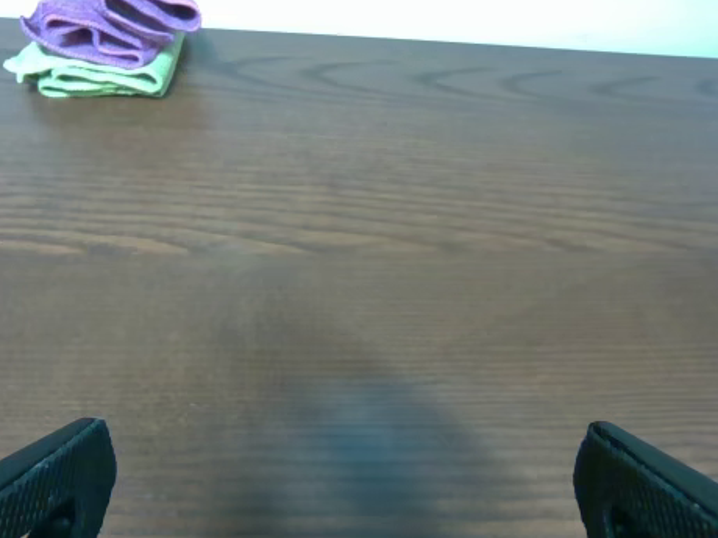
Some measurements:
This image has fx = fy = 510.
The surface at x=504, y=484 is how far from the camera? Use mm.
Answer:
~232 mm
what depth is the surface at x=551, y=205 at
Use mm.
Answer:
~387 mm
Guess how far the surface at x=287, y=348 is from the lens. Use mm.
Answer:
~268 mm
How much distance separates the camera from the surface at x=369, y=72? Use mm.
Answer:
~511 mm
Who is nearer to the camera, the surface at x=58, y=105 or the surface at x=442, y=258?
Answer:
the surface at x=442, y=258
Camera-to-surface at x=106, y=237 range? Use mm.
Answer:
~308 mm
